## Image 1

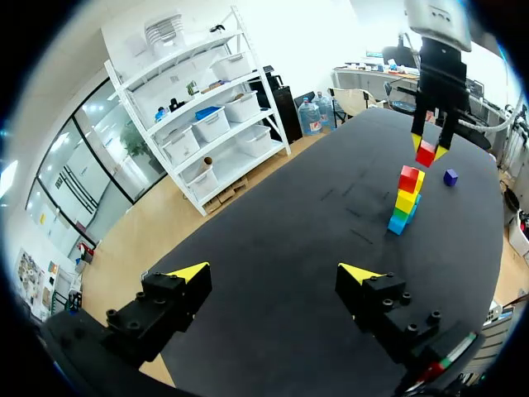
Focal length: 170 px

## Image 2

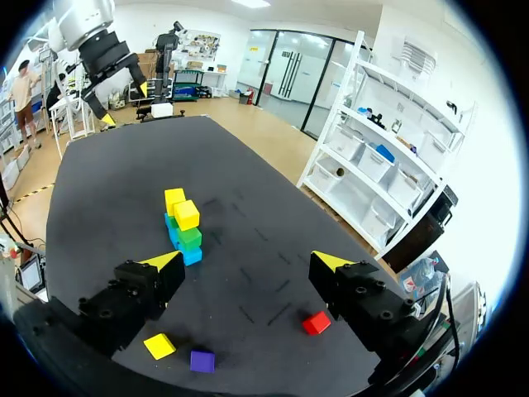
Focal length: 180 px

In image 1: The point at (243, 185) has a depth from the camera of 172.5 cm.
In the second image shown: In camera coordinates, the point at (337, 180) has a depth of 147.7 cm.
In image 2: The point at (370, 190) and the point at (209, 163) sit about 175.8 cm from each other.
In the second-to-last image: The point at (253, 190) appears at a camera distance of 48.3 cm.
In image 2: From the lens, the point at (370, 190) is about 158.2 cm away.
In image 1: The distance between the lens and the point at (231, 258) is 35.1 cm.
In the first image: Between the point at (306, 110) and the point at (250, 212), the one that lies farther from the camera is the point at (306, 110).
